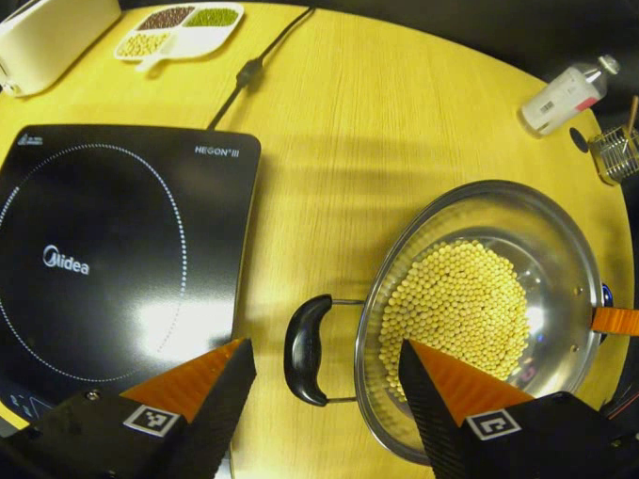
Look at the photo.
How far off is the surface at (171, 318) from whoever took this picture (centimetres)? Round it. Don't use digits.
seventeen centimetres
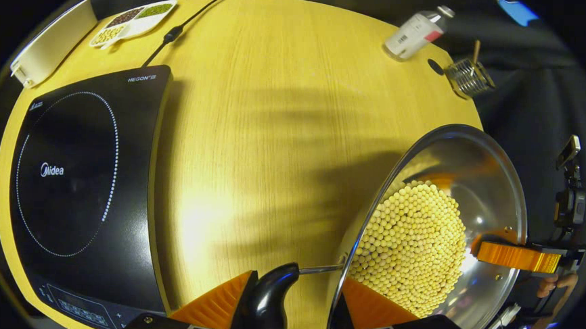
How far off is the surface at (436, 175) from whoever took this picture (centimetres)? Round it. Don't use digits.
twenty-two centimetres
